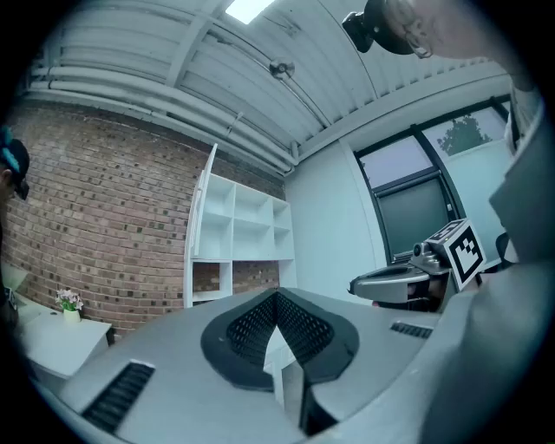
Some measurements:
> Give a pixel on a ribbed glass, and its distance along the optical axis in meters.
I don't see a ribbed glass.
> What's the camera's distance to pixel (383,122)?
approx. 1.08 m
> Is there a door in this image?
yes
